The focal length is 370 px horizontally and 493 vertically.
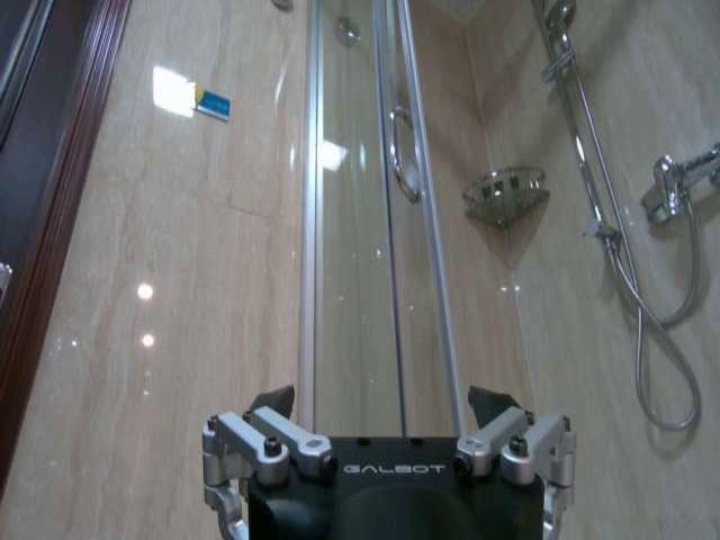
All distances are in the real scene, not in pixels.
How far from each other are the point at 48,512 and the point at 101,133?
1.989 ft

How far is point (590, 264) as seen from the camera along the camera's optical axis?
1178 mm

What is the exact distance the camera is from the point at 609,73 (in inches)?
47.77

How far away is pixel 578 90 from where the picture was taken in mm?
1296

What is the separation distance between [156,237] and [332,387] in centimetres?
48.1

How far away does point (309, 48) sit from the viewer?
1276 mm

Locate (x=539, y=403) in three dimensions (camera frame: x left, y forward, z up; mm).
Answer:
(-599, 1251, -325)

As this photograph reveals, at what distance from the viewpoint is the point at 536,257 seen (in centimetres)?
136.3

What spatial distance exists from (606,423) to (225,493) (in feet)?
3.924

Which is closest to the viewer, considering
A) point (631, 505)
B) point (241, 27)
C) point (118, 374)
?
point (118, 374)

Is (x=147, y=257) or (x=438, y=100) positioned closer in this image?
(x=147, y=257)

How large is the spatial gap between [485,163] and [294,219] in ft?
3.158

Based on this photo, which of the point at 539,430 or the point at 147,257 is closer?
the point at 539,430

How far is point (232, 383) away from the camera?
0.813 meters

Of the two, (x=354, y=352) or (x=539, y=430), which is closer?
(x=539, y=430)

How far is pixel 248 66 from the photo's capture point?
113.3 centimetres

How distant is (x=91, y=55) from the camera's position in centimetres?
89.3

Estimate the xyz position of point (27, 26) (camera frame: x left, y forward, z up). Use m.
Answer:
(0.873, 0.959, 0.486)

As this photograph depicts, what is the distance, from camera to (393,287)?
628 millimetres

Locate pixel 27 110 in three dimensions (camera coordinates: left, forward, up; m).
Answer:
(0.814, 0.891, 0.300)

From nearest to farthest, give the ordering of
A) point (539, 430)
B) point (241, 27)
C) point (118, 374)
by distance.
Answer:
point (539, 430) → point (118, 374) → point (241, 27)

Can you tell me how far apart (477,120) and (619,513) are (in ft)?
4.105

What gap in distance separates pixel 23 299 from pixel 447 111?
147.4 cm
